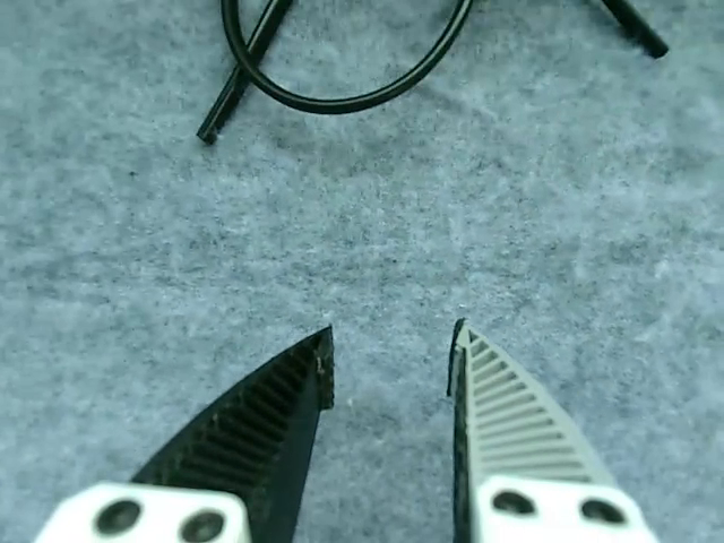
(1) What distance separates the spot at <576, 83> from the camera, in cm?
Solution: 13.9
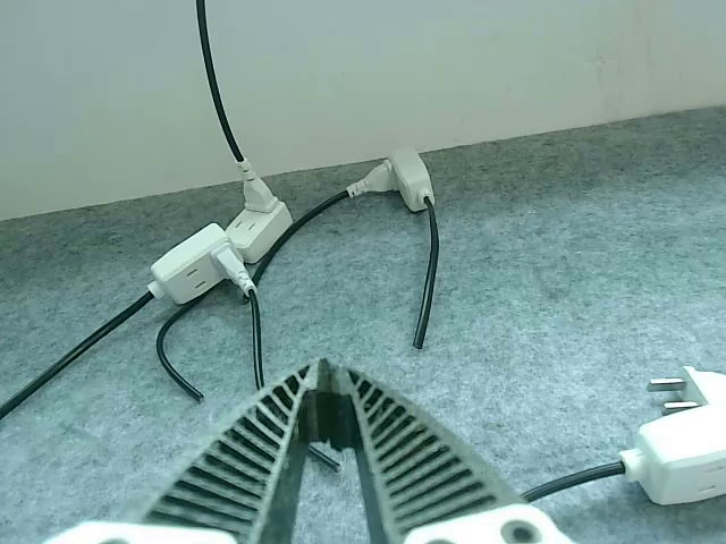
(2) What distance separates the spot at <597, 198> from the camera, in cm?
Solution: 35.0
